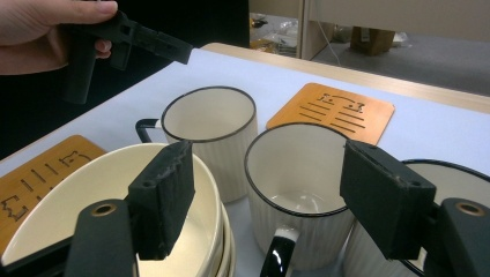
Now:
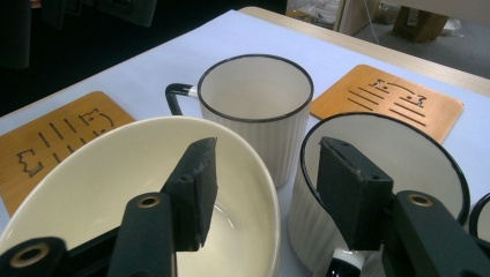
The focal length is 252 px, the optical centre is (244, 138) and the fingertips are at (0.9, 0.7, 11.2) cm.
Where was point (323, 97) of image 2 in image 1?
[278, 115]
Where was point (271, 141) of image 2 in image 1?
[225, 156]
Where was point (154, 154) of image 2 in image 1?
[127, 177]
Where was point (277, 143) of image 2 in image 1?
[231, 158]
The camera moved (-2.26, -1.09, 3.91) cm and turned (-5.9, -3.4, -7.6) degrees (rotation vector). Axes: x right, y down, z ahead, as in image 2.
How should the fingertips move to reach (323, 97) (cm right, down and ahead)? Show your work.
Match in image 1: (278, 115)
Lens distortion: small
Corrected for the turn = (278, 115) rotated by (5.9, 3.4, 7.6) degrees = (298, 94)
Shift in x = 298 - 323 = -25 px
Pixels from centre = 298 - 244 = 54 px
Depth = (focal length * move right - pixels from centre * move ahead) / shift = (252 * (-2.26) - 54 * 3.91) / (-25) = (-569.52 - 211.14) / (-25) = -780.66 / (-25) = 31.2 cm
Right of the camera = (x - centre x) * depth / focal length = (323 - 244) * 31.2 / 252 = 9.8 cm
Down from the camera = (y - centre y) * depth / focal length = (97 - 138) * 31.2 / 252 = -5.1 cm
From the fingertips = (right, down, depth) - fingertips = (9.8, -5.1, 31.2) - (0.9, 0.7, 11.2) = (8.9, -5.8, 20.0) cm
Between the fingers? no
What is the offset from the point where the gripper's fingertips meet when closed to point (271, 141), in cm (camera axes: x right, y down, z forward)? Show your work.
Match in image 1: (225, 156)
Lens distortion: small
Corrected for the turn = (225, 156) rotated by (5.9, 3.4, 7.6) degrees = (239, 128)
Shift in x = 239 - 271 = -32 px
Pixels from centre = 239 - 244 = -5 px
Depth = (focal length * move right - pixels from centre * move ahead) / shift = (252 * (-2.26) - (-5) * 3.91) / (-32) = (-569.52 - (-19.55)) / (-32) = -549.97 / (-32) = 17.2 cm
Right of the camera = (x - centre x) * depth / focal length = (271 - 244) * 17.2 / 252 = 1.8 cm
Down from the camera = (y - centre y) * depth / focal length = (141 - 138) * 17.2 / 252 = 0.2 cm
From the fingertips = (right, down, depth) - fingertips = (1.8, 0.2, 17.2) - (0.9, 0.7, 11.2) = (0.9, -0.5, 6.0) cm
Between the fingers? no
